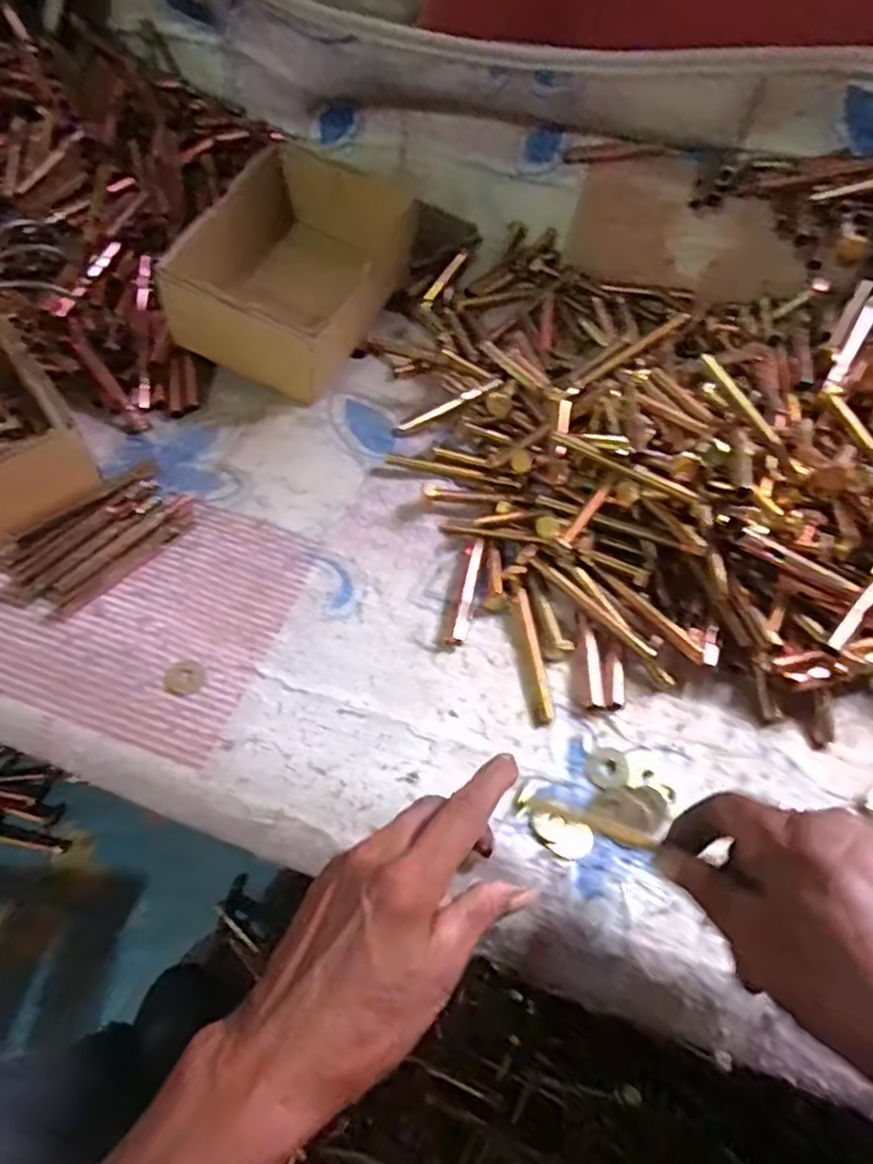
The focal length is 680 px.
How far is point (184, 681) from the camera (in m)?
0.413
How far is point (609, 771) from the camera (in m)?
0.396
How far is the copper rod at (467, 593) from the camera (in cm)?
45.8
